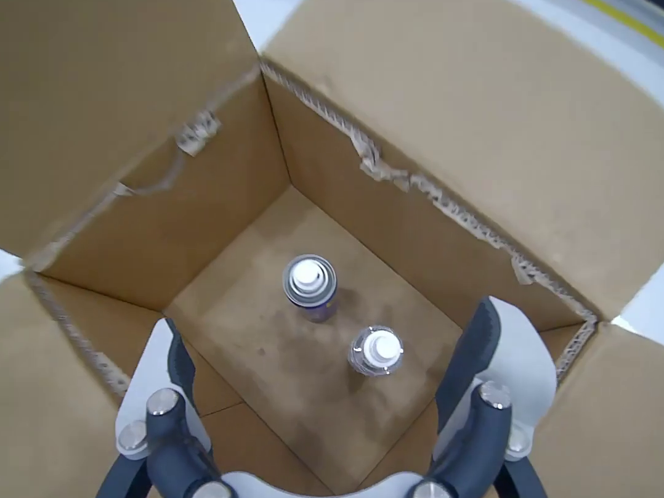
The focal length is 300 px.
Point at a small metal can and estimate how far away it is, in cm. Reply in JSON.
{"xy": [310, 275], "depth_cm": 21.9}
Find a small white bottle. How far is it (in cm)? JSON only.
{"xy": [376, 350], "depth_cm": 19.9}
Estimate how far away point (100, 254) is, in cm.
23.1
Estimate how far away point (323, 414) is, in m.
0.308
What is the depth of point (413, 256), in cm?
27.7
